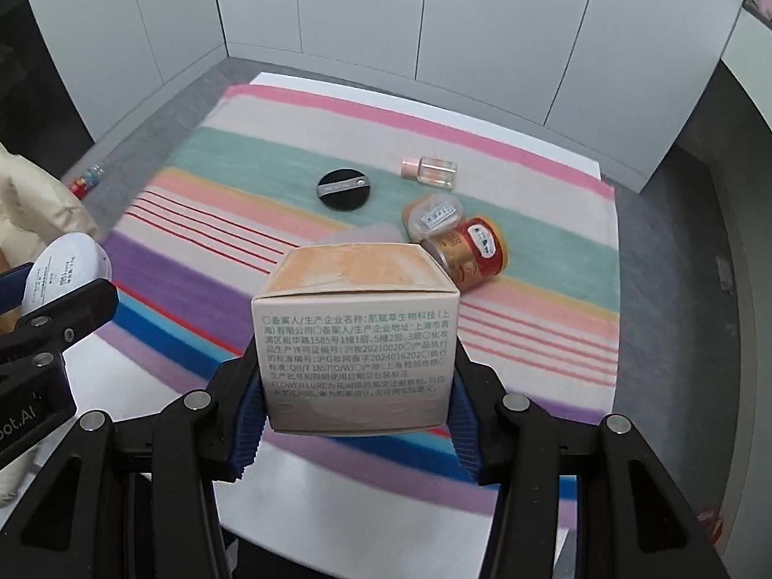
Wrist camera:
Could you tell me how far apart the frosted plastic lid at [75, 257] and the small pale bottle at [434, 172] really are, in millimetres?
344
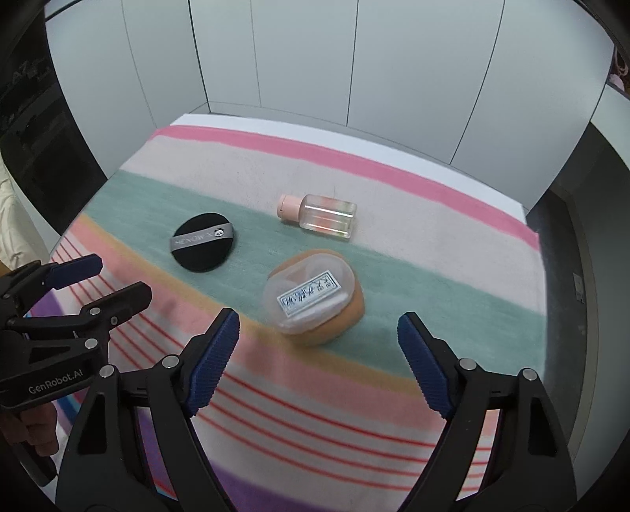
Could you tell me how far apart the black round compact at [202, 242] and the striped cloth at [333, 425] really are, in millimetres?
161
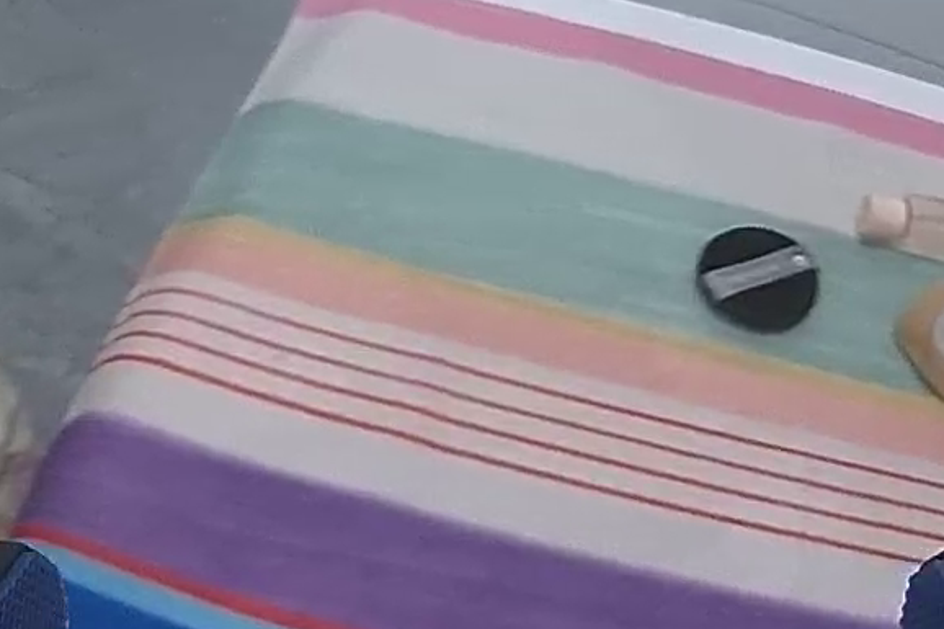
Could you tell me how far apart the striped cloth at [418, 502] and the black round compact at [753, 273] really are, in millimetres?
173
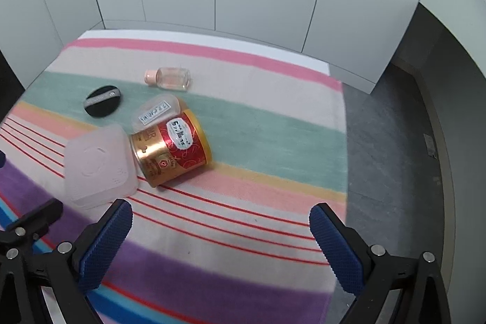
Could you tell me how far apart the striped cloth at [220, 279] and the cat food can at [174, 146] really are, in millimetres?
125
